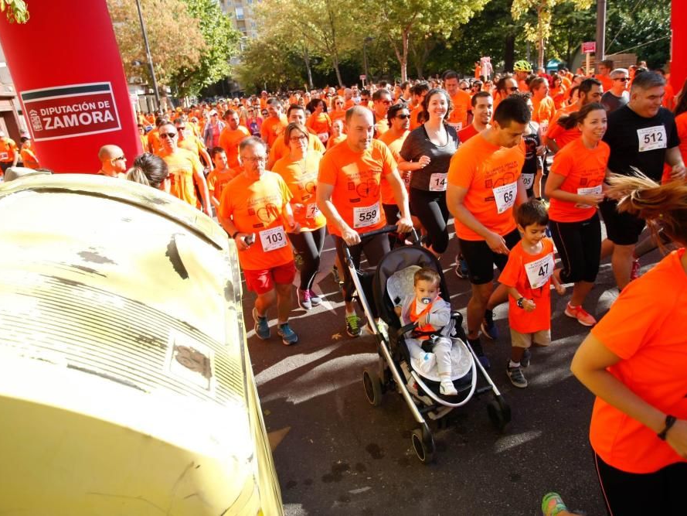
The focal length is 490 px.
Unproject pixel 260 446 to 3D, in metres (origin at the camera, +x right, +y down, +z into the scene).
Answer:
(-0.28, 0.64, 1.66)

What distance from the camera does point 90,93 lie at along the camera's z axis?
209 inches

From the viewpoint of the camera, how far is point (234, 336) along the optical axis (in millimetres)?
1982

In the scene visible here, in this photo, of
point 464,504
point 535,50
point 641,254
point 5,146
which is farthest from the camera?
point 535,50

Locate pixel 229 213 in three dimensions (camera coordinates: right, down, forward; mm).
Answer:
(-975, -385, 4245)

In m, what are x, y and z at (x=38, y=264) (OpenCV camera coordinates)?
(-1.03, 0.02, 1.67)

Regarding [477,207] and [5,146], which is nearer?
[477,207]

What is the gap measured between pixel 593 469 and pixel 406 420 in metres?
1.15

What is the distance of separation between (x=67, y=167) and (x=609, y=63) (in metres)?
9.97

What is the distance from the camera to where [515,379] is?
140 inches

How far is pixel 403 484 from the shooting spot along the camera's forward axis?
9.22ft

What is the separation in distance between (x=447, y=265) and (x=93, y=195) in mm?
4150

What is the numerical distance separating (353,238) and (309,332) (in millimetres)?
1438

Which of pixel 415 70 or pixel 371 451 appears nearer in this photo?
pixel 371 451

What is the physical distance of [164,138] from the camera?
560 cm

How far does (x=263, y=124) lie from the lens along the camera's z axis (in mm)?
9880

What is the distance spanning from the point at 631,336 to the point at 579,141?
2.78 metres

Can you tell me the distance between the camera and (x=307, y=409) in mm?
3602

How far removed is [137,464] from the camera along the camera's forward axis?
109 centimetres

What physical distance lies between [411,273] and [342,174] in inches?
44.3

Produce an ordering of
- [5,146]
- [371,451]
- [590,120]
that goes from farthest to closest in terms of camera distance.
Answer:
1. [5,146]
2. [590,120]
3. [371,451]

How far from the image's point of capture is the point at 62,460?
3.39ft

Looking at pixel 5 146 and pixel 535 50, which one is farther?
pixel 535 50
